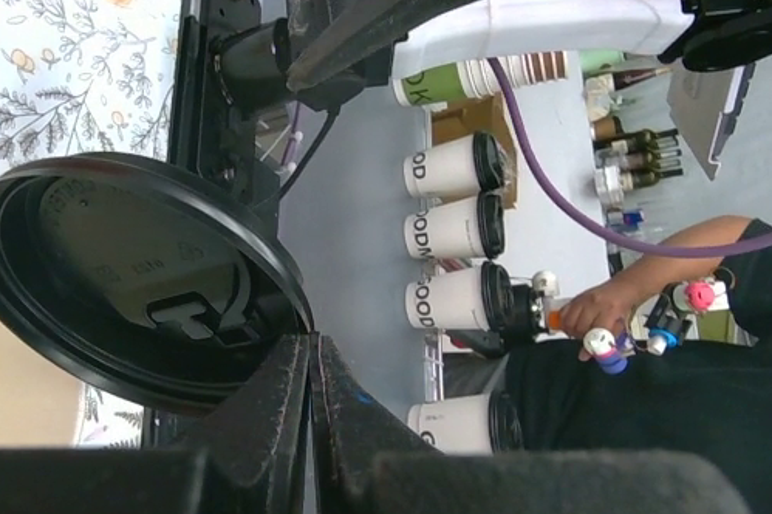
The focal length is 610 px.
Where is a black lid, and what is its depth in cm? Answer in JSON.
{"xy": [489, 203], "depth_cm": 77.1}
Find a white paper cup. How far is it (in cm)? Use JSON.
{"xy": [452, 420], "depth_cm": 72.3}
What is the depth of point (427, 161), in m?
0.839
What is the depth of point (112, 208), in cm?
15.6
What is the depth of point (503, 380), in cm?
104.2
